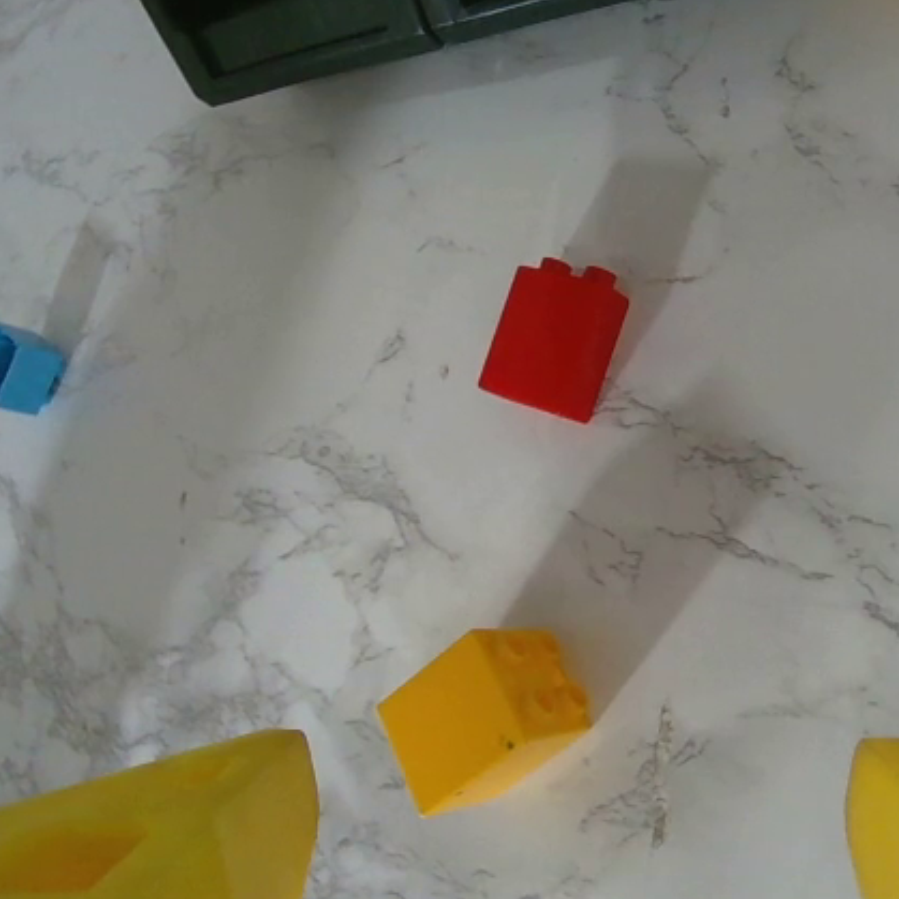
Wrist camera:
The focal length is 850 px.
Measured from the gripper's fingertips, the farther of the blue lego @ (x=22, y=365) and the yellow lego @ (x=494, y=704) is the blue lego.
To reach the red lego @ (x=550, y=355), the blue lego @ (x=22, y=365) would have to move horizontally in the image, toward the right.
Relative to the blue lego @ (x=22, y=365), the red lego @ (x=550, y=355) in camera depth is closer.
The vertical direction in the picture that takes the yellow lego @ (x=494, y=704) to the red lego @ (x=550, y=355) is up.
